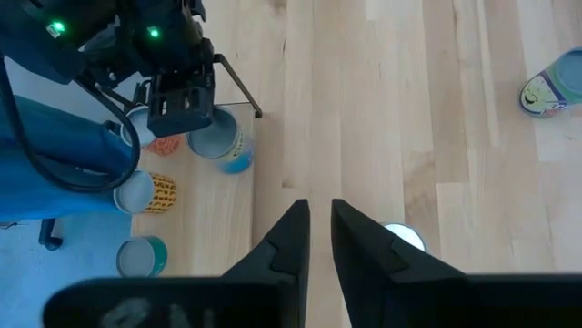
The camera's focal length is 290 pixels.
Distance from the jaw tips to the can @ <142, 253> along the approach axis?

0.253 meters forward.

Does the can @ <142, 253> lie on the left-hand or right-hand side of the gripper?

From what I can see, left.

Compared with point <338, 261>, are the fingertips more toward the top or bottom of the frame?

The fingertips are closer to the top edge than point <338, 261>.

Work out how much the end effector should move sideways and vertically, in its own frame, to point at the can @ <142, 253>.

It's 0.229 meters left and 0.217 meters down in the gripper's frame.

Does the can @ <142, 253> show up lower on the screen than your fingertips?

Yes.

